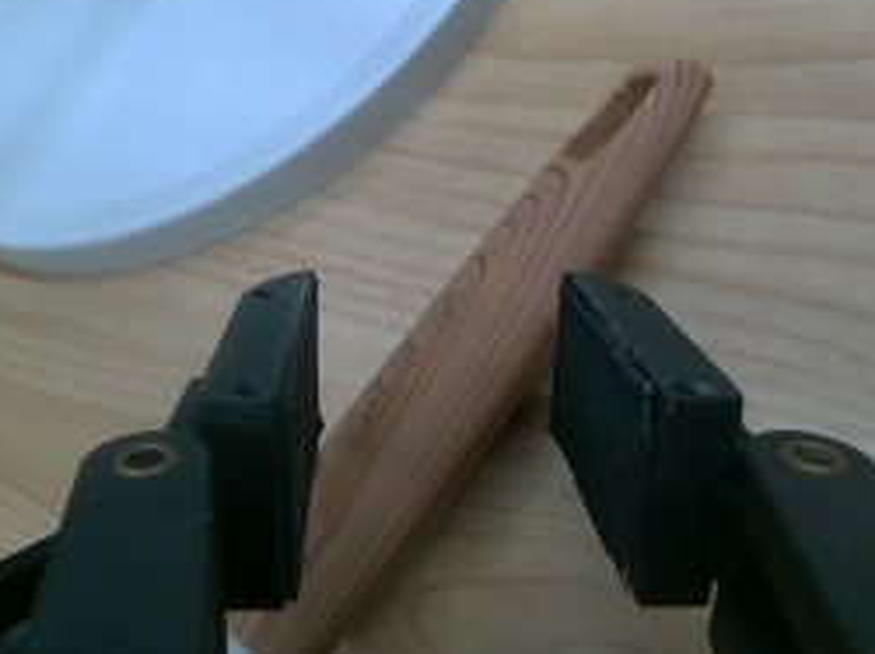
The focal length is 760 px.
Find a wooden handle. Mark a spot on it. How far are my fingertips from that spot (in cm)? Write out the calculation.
Where the fingertips would meet: pixel (453, 355), depth ≈ 11.2 cm
Wooden handle: pixel (439, 400), depth ≈ 11.8 cm
Forward = object depth - fingertip depth = 11.8 - 11.2 = 0.6 cm
Right of the fingertips ≈ -0.2 cm
Down from the fingertips ≈ 0.7 cm
Total distance = √(forward² + right² + down²) = √(0.6² + (-0.2)² + 0.7²) = 0.9 cm
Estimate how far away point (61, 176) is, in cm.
18.8
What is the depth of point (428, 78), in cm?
16.5
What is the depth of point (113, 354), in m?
0.170
